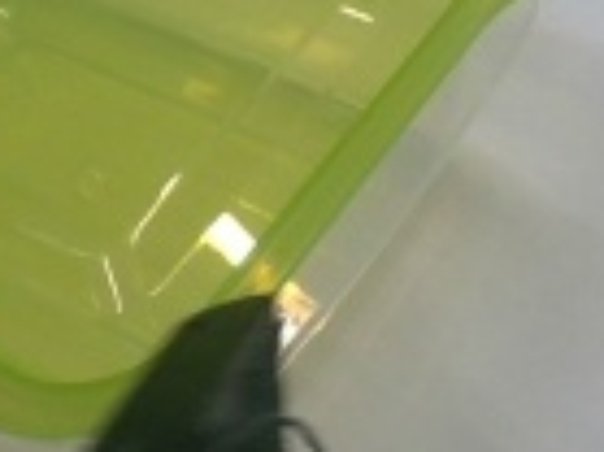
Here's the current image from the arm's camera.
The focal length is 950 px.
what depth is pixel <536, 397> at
Estimated at 15.9 centimeters.

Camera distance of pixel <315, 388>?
The depth is 16.8 centimeters.

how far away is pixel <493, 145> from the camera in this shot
Around 19.3 centimeters.

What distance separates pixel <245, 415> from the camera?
I'd say 7.9 centimeters.

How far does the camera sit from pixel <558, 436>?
It's roughly 15.4 centimeters from the lens.

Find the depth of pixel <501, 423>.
About 15.7 centimeters.

